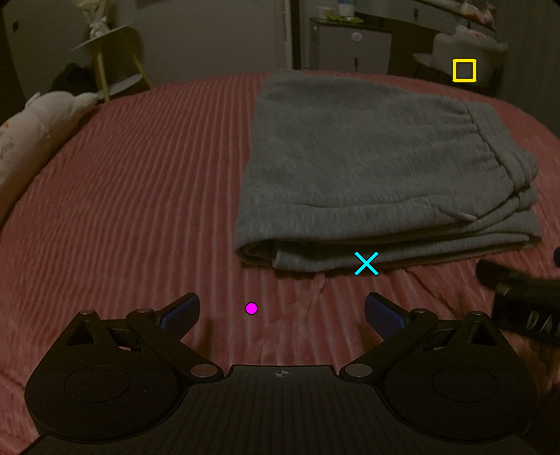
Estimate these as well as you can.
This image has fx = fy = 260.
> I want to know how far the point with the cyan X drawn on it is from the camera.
about 18.0 centimeters
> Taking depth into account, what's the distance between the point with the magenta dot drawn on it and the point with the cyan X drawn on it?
about 8.6 centimeters
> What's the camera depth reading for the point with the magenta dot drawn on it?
about 16.8 centimeters
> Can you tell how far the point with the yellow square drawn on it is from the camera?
about 90.8 centimeters
